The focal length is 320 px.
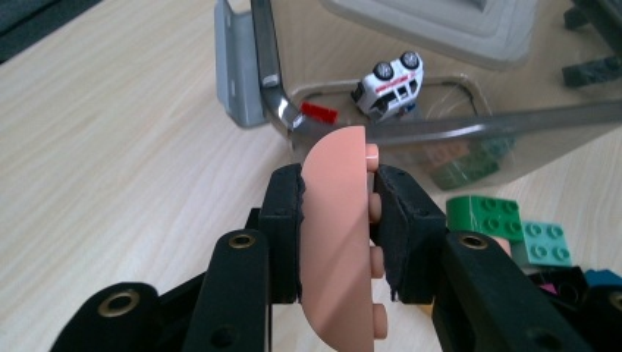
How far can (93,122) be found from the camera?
280mm

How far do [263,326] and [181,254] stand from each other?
207mm

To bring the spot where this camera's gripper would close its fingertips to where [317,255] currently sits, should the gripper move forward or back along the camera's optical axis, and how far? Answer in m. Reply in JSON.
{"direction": "back", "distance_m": 0.019}

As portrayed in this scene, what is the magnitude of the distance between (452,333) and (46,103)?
1.186 ft

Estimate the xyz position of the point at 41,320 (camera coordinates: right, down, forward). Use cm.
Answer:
(-17.9, 9.6, 21.1)

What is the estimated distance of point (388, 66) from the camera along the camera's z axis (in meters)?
0.262

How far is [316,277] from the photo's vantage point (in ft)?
0.307

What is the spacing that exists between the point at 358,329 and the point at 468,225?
0.184 metres

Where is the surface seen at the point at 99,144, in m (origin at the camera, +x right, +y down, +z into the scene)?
(-0.181, -0.027, 0.271)

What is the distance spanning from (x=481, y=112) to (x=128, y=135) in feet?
1.070

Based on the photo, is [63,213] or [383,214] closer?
[383,214]

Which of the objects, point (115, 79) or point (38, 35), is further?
point (38, 35)

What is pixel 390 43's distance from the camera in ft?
1.128

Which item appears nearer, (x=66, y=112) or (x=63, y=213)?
(x=63, y=213)

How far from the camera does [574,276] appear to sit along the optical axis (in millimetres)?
219

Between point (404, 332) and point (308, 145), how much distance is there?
6.48 inches

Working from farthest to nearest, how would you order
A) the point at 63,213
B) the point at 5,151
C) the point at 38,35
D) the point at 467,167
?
1. the point at 38,35
2. the point at 5,151
3. the point at 63,213
4. the point at 467,167

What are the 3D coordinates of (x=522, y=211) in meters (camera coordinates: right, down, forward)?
(0.178, 0.030, 0.265)

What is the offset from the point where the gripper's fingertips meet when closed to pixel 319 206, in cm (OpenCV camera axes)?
(-0.7, 0.2, -1.4)

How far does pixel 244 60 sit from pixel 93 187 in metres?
0.173

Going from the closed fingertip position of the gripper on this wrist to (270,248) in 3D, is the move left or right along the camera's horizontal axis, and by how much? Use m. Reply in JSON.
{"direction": "left", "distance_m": 0.019}

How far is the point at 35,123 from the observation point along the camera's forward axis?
0.908ft

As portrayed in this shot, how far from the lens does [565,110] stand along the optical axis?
146mm

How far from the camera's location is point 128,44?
0.323m

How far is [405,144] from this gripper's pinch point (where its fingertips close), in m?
0.043

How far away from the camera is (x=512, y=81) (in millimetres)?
329

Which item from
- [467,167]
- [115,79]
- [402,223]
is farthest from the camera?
[115,79]
